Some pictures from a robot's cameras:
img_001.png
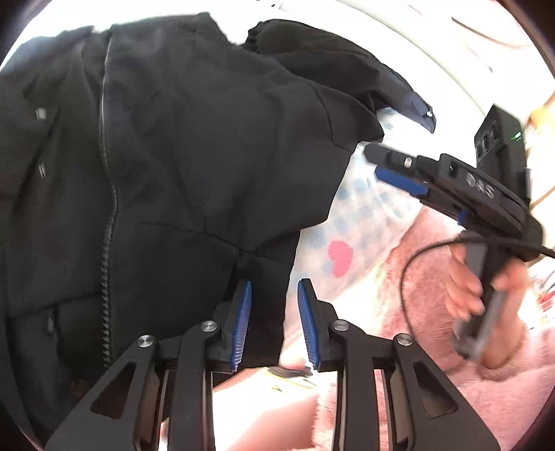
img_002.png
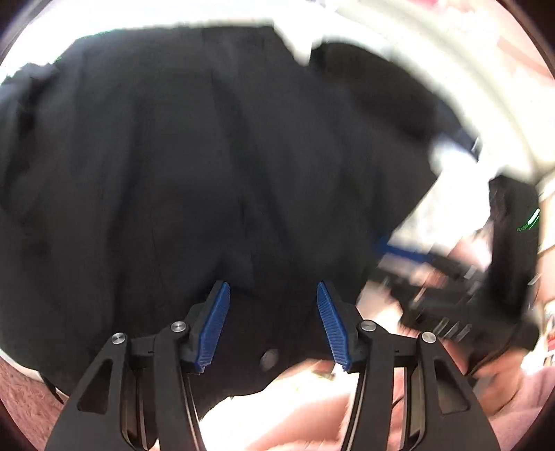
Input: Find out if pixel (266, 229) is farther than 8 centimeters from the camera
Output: yes
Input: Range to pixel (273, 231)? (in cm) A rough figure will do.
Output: 17 centimeters
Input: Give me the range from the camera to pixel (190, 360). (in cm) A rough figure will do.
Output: 7 centimeters
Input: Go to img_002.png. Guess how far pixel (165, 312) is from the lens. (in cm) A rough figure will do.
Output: 13 centimeters
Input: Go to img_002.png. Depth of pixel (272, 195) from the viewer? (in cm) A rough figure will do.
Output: 17 centimeters
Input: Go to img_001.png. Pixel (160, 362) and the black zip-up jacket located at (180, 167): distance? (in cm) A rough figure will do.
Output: 12 centimeters
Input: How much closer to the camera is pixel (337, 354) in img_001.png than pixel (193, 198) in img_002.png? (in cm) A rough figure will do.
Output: 8 centimeters
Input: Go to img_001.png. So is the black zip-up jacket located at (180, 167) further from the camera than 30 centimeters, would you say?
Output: no
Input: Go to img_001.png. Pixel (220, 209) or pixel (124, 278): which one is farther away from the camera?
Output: pixel (220, 209)
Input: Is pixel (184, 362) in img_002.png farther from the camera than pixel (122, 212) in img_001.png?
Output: no
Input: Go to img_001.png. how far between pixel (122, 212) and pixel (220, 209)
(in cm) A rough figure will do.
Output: 6 centimeters
